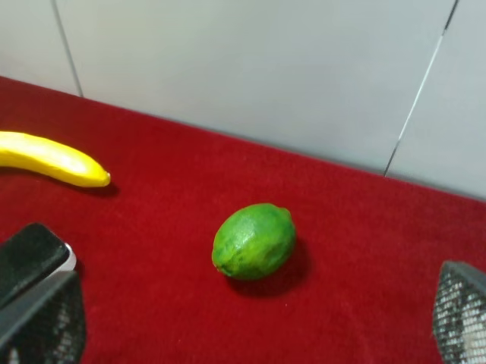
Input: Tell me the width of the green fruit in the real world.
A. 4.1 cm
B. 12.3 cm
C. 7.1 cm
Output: C
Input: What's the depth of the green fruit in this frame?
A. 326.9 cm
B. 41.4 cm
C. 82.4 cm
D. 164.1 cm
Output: B
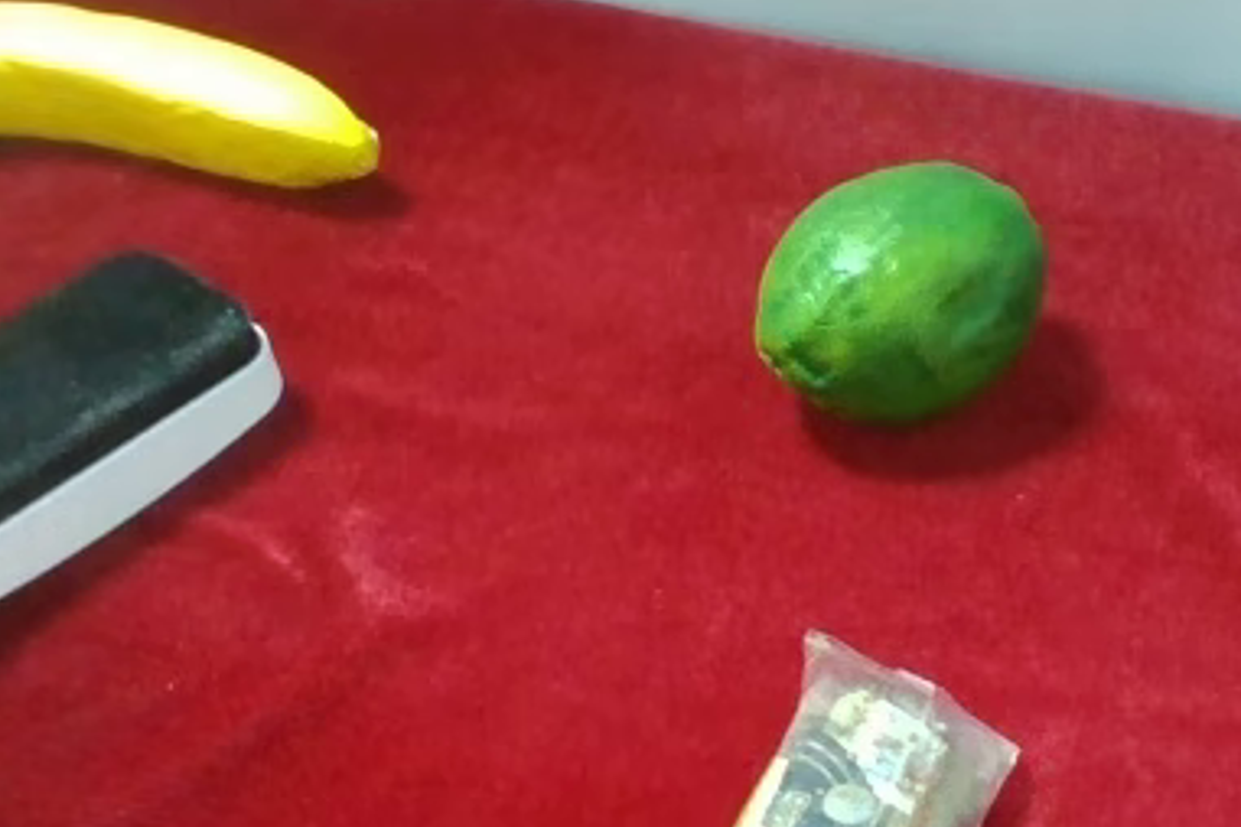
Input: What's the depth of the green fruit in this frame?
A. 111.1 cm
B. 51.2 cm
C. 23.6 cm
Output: B
